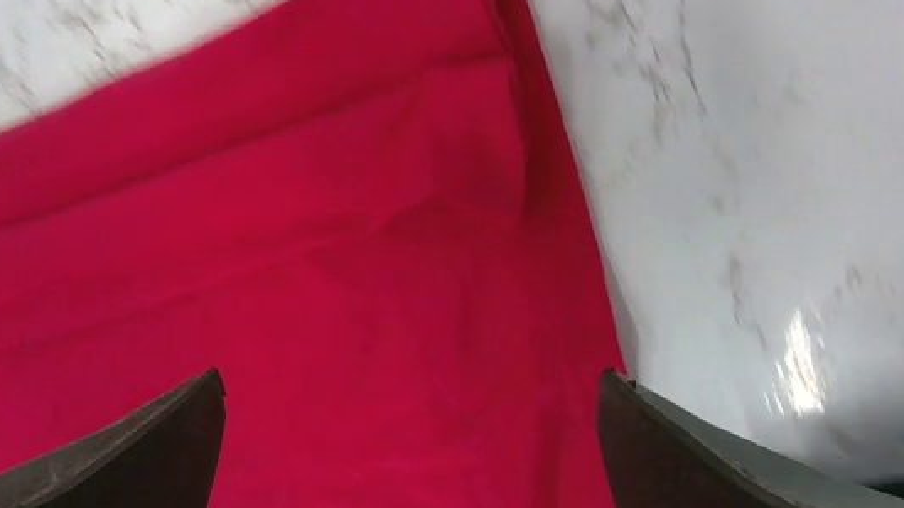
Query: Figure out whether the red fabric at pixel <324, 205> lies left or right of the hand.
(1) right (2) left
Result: (2) left
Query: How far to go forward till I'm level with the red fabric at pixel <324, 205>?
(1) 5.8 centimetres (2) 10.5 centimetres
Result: (2) 10.5 centimetres
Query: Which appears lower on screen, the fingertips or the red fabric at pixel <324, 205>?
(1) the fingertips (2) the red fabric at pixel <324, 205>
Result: (1) the fingertips
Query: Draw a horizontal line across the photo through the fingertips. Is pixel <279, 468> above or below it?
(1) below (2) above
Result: (1) below
